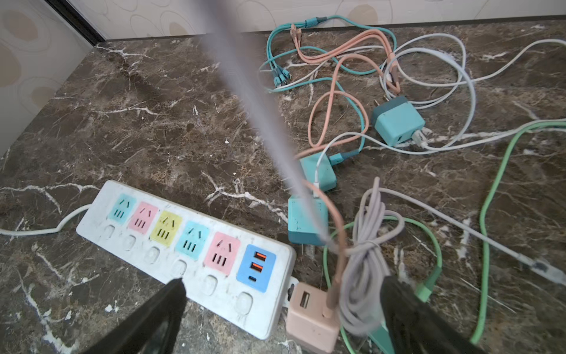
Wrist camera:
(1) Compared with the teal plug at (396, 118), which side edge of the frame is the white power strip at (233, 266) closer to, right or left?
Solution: left
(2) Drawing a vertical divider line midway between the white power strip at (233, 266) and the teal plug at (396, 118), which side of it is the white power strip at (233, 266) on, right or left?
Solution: left
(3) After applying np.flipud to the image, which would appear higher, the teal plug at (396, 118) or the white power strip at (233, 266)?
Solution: the white power strip
